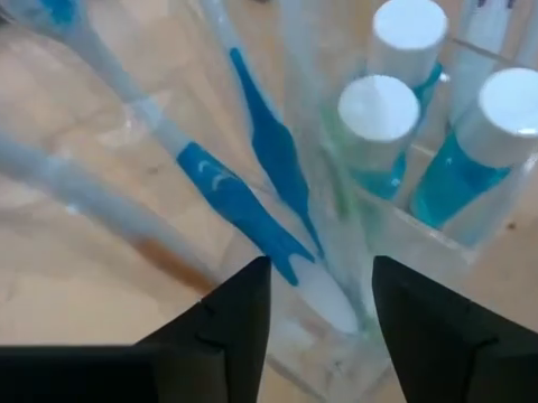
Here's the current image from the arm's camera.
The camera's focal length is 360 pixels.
Operator: Moving sideways, through which edge could the white lid located at (506, 127) leave the frame only after the longer trip: left or right? Return JSON.
Robot: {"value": "left"}
Operator: If some code reports x(the toothbrush located at (55, 17)) > x(the white lid located at (506, 127)) for this photo, which way across the image, right or left, does its x-axis run? Return JSON.
Robot: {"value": "left"}
Operator: A laser rangefinder at the camera fires one pulse that strikes both the white lid located at (506, 127) and the toothbrush located at (55, 17). Does the reflection off the white lid located at (506, 127) come back earlier? Return JSON.
Robot: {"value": "yes"}
Operator: Does moving the toothbrush located at (55, 17) to the image centre require increasing its x-coordinate? Return JSON.
Robot: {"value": "yes"}
